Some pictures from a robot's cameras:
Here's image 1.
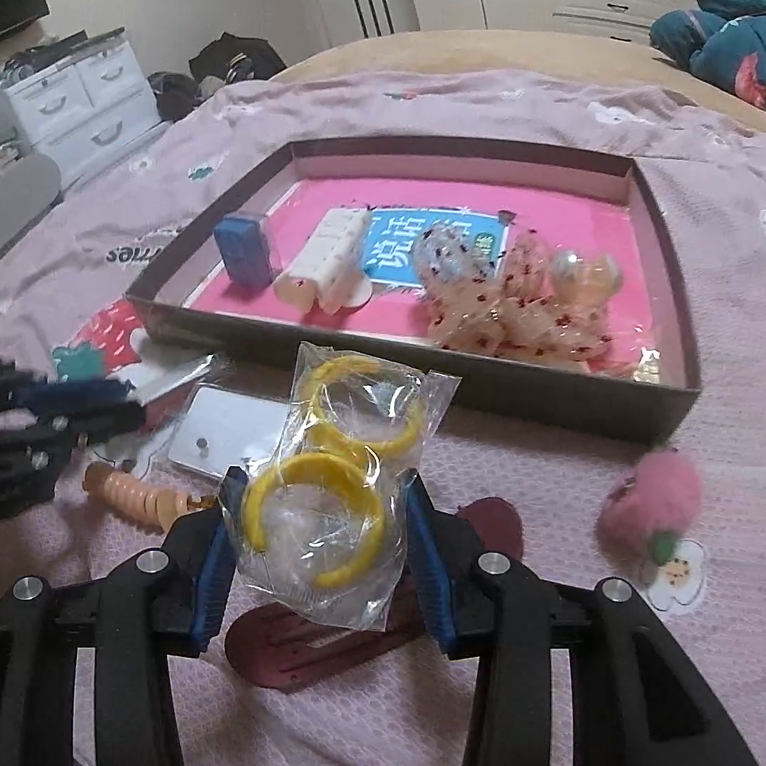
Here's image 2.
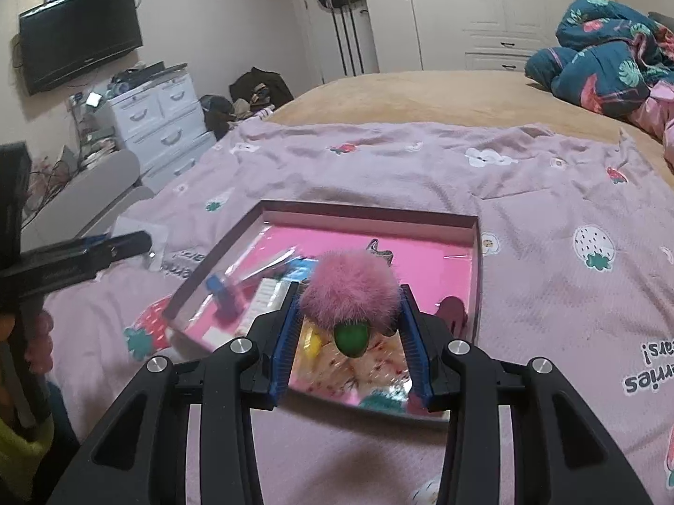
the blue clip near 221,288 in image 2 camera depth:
27.1 centimetres
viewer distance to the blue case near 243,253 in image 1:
25.3 centimetres
